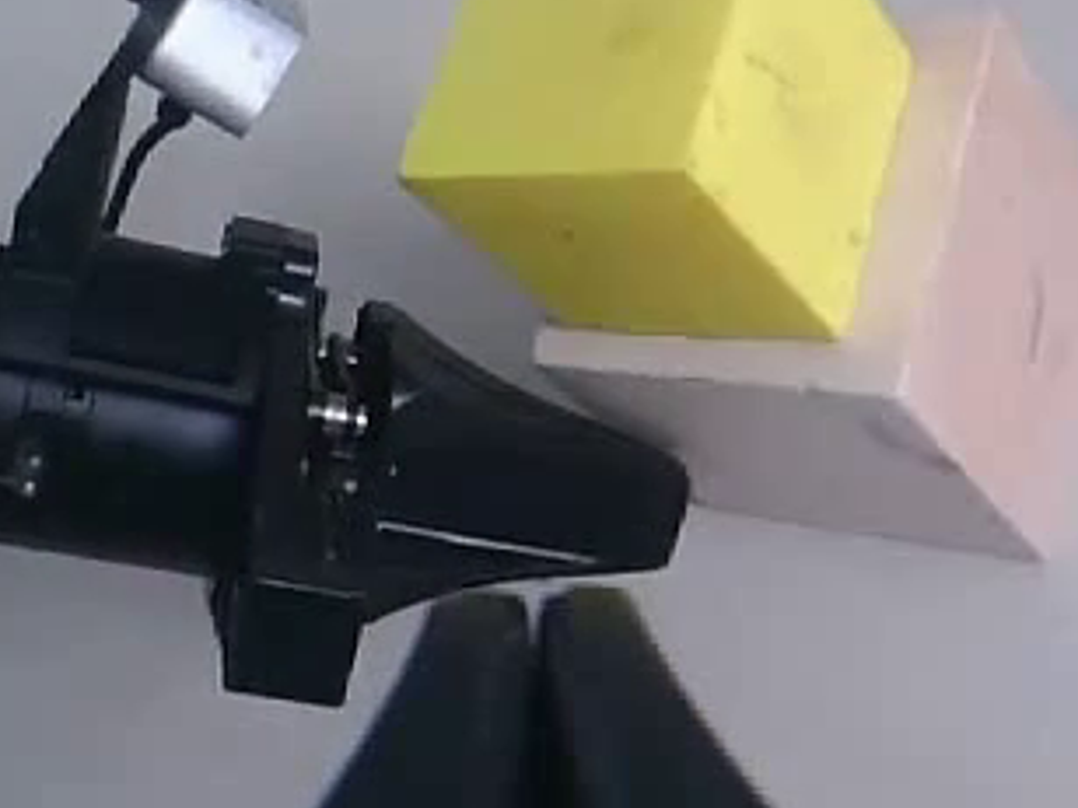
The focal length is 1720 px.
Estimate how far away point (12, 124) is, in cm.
65.3
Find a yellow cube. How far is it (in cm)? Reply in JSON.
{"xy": [670, 96], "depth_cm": 27.9}
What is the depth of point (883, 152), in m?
0.32
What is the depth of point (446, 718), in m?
0.10
